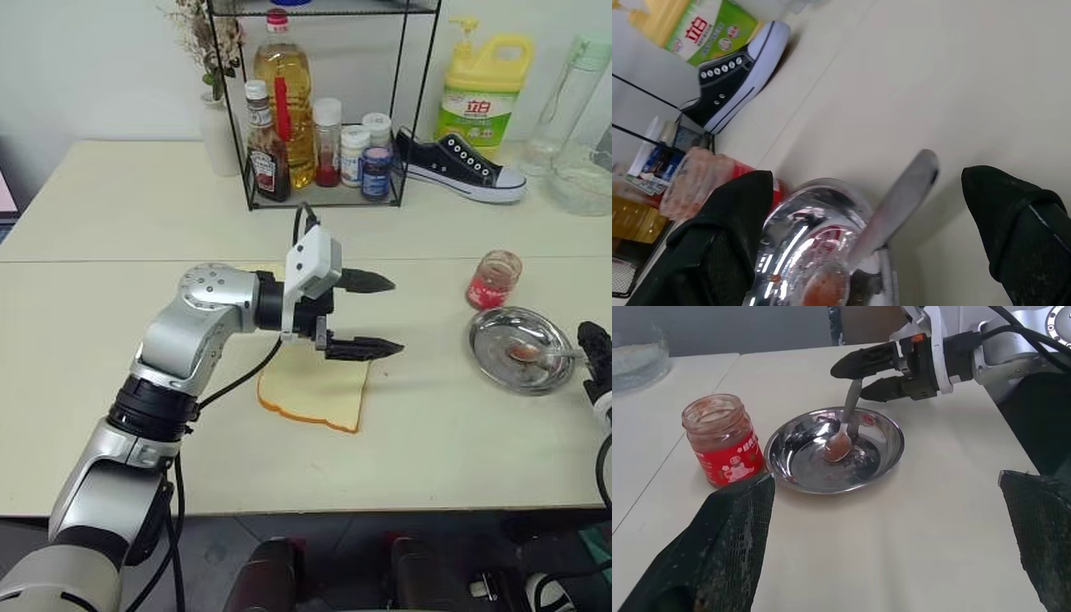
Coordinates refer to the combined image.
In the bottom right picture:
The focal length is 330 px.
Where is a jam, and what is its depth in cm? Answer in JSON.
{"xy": [721, 440], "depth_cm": 28.8}
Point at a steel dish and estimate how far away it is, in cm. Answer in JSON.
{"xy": [882, 451], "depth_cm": 33.6}
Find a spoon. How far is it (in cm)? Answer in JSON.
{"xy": [842, 430], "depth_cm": 35.6}
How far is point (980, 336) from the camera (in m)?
0.298
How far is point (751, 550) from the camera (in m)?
0.079
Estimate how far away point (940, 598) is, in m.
0.220
